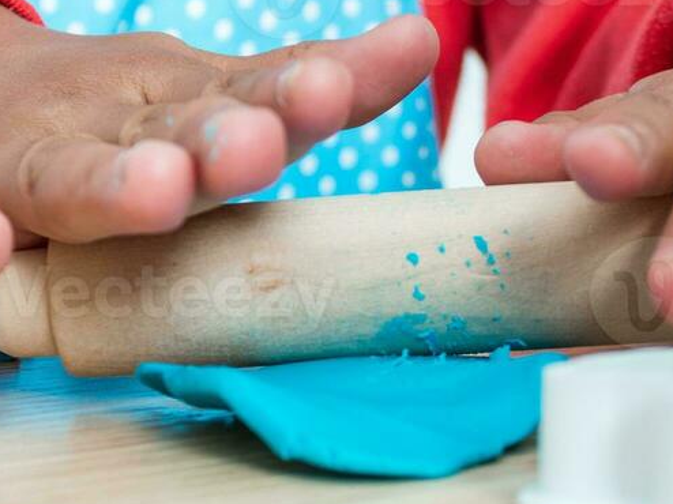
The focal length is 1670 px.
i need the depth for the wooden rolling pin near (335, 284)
Around 29.6 cm
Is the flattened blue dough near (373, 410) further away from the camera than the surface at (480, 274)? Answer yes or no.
No
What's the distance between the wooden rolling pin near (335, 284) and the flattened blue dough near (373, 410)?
Around 4.4 cm
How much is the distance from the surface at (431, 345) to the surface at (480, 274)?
Around 1.6 cm
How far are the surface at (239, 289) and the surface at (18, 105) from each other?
Around 5.4 cm
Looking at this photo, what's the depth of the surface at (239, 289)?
Around 29.2 cm
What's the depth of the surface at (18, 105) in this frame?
Around 30.4 cm
